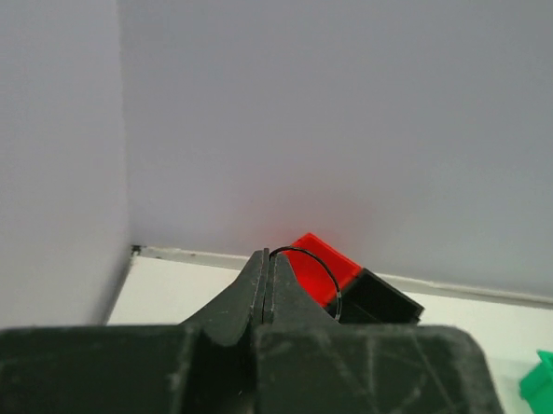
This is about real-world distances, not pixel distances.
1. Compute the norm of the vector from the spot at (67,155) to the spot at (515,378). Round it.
The distance is about 74 cm.
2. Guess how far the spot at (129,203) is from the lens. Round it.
It's roughly 65 cm from the lens.
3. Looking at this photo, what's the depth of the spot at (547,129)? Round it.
58 cm, roughly.
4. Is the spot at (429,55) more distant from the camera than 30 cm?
Yes
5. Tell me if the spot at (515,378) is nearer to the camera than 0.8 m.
Yes
